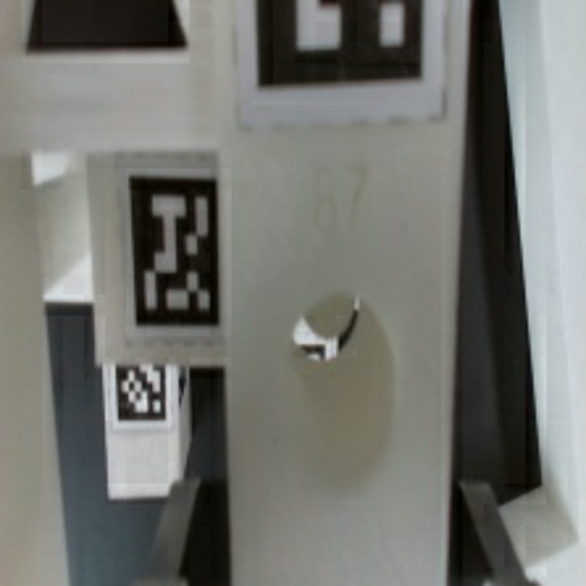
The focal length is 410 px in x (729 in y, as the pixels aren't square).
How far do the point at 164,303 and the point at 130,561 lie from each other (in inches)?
6.07

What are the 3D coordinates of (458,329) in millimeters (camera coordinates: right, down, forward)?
(83, 10, 208)

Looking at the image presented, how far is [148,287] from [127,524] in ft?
0.480

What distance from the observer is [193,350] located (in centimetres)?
10.4

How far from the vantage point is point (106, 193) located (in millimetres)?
96

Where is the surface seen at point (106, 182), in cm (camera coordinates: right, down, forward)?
(-4.3, -1.4, 9.6)

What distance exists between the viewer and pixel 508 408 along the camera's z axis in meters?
0.216

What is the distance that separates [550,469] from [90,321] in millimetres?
234

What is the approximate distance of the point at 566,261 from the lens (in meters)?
0.176

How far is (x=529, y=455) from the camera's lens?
22.0 centimetres

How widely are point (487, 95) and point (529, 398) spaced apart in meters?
0.091

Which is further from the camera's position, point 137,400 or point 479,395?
point 479,395

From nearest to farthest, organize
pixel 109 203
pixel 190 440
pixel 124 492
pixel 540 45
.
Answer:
1. pixel 109 203
2. pixel 540 45
3. pixel 124 492
4. pixel 190 440

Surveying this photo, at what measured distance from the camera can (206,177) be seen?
0.315ft

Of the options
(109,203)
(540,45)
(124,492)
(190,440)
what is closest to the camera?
(109,203)

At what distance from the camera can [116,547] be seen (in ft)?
0.727

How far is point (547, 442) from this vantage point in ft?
0.688

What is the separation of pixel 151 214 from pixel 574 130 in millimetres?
165

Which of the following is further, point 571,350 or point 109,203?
point 571,350

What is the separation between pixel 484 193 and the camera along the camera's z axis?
0.652ft

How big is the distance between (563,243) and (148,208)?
0.547 feet

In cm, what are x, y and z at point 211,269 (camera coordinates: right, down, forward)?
(-2.0, -0.3, 10.0)

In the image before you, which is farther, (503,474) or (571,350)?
(503,474)
